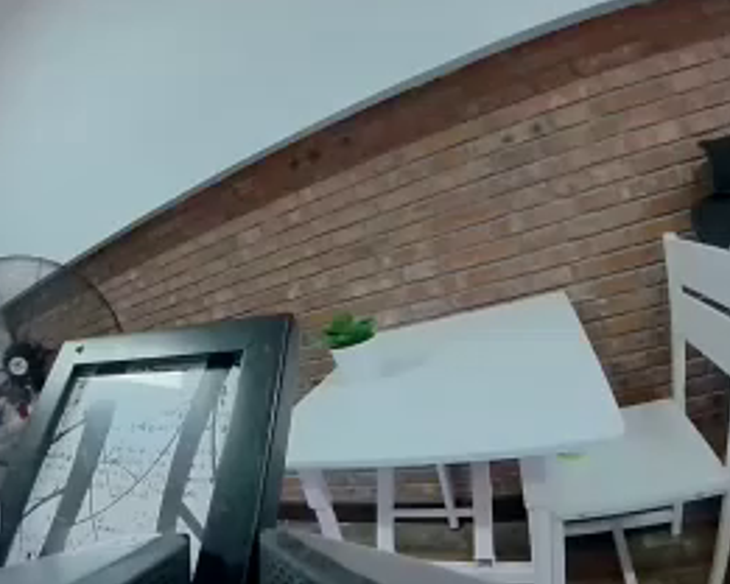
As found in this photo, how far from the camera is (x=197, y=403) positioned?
126 mm

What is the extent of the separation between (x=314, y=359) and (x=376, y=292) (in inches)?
13.53

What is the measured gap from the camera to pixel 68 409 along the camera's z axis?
5.05 inches

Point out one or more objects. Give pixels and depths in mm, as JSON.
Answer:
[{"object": "table", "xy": [462, 381], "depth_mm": 817}]

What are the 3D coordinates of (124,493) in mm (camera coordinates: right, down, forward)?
(-73, 65, 110)

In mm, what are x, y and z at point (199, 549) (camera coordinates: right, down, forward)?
(-43, 73, 100)

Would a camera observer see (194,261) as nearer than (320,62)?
No

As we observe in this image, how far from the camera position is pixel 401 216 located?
1.366 metres

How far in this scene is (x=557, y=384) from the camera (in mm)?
683

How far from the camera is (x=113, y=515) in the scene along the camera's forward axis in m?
0.105

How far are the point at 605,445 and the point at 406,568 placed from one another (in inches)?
19.98

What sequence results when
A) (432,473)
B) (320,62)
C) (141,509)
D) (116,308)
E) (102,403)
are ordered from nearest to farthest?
(141,509) < (102,403) < (320,62) < (432,473) < (116,308)

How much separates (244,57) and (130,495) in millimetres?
1448

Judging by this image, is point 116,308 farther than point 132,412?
Yes

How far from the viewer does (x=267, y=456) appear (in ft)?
0.377

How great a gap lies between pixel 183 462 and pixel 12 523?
70 mm

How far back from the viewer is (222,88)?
130.3cm

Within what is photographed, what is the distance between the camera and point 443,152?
1.296 metres
